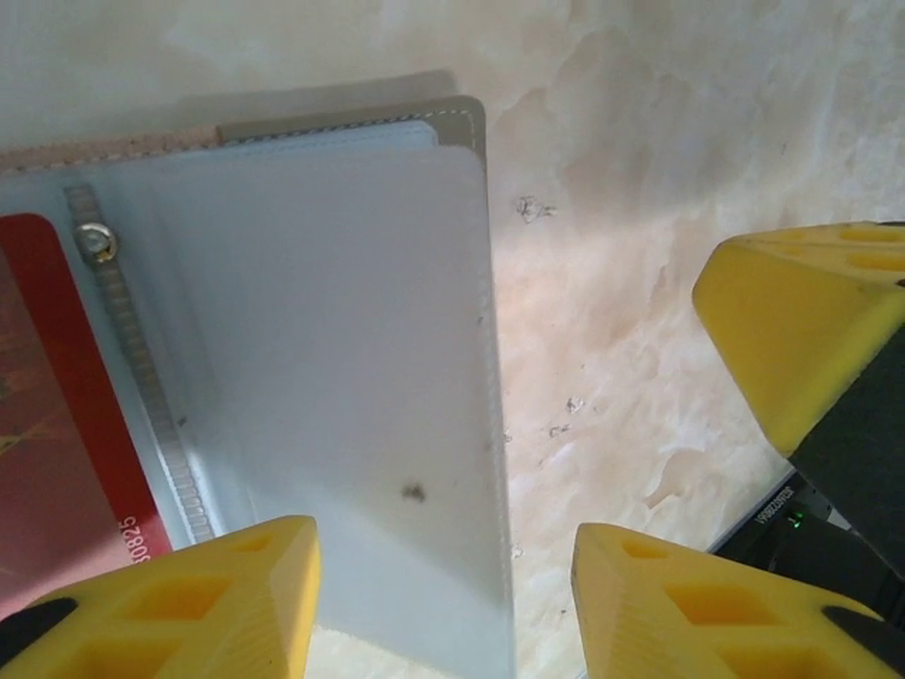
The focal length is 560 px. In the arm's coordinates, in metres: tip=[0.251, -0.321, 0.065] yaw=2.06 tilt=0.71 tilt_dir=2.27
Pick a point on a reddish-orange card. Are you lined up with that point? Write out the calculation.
Reddish-orange card: at (50, 426)
Going straight down, the gripper lands at: (320, 445)
Error right in the image ≈ -0.049 m
Error up in the image ≈ 0.023 m
Image right, in the arm's axes = (cos(yaw), sin(yaw)) = (cos(2.06), sin(2.06)) = (-0.470, 0.883)
Image up, in the arm's axes = (-sin(yaw), cos(yaw)) = (-0.883, -0.470)
Move = error right * image right + error up * image up = -0.049 * (-0.470, 0.883) + 0.023 * (-0.883, -0.470) = (0.003, -0.054) m
New position = tip + move = (0.251, -0.321) + (0.003, -0.054) = (0.254, -0.375) m
Length of the move = sqrt(0.003^2 + (-0.054)^2) = 0.054 m
Lined up (within 0.02 m)? 0.054 >= 0.02, so no
